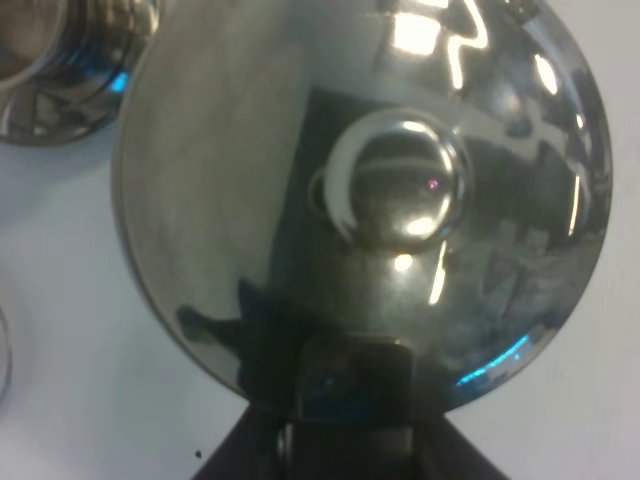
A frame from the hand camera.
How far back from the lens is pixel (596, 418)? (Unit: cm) about 23.2 cm
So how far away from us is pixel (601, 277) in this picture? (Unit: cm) about 22.0 cm
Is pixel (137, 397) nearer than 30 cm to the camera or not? yes
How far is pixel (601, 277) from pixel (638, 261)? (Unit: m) about 0.014 m
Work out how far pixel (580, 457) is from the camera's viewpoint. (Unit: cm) about 23.6 cm
